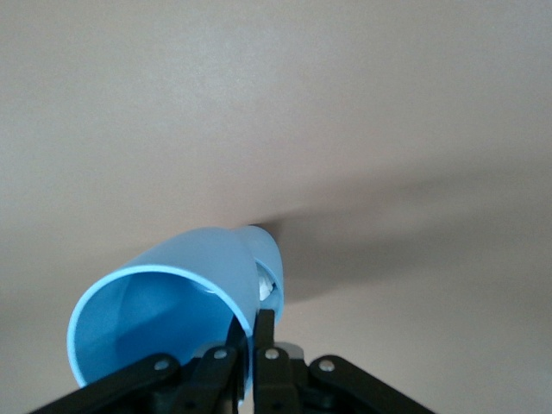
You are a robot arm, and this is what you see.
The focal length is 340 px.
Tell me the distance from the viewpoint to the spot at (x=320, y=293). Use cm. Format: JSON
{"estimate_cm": 35.6}
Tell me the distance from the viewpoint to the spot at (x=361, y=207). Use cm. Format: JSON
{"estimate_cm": 32.9}
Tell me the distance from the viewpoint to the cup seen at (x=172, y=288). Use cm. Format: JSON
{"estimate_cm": 22.2}
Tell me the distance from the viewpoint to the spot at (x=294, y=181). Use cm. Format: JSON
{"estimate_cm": 32.9}
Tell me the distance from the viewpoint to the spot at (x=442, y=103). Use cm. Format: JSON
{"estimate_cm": 29.9}
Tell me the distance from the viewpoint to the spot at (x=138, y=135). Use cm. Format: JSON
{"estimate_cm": 33.1}
